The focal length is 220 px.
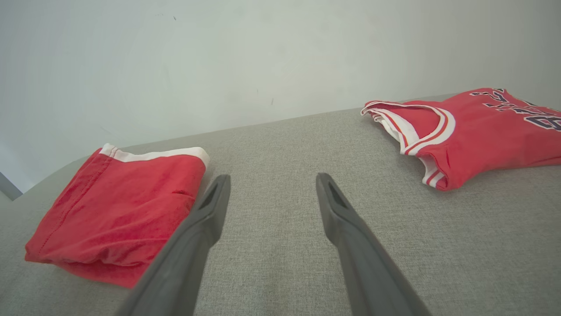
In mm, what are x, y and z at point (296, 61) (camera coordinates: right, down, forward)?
(40, -284, 532)

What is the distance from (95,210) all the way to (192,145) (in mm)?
210

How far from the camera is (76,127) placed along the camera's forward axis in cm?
70.3

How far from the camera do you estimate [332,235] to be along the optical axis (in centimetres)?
8.6

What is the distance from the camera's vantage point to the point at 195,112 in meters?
0.63

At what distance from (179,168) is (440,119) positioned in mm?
314

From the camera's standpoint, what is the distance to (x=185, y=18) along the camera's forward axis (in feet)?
1.66

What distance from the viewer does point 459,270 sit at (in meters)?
0.15

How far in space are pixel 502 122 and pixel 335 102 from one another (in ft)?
1.30

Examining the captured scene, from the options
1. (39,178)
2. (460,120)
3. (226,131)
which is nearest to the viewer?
(460,120)

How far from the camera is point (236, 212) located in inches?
9.21

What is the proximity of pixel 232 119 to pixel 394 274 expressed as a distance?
0.63 metres

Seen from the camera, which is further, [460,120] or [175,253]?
[460,120]

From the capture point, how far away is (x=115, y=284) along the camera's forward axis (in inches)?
7.40

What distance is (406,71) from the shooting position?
1.696ft

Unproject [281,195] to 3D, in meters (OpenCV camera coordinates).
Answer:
(0.002, 0.023, 0.241)

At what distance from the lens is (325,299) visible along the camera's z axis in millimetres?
154

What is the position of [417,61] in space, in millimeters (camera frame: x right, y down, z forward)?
(331, -273, 502)

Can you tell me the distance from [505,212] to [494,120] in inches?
4.25

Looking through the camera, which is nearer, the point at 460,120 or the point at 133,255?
the point at 133,255

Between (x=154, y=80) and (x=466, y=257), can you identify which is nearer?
(x=466, y=257)

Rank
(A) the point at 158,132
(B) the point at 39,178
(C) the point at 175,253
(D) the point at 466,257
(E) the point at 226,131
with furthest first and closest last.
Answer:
(B) the point at 39,178 > (A) the point at 158,132 > (E) the point at 226,131 > (D) the point at 466,257 > (C) the point at 175,253

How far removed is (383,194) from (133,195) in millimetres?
276
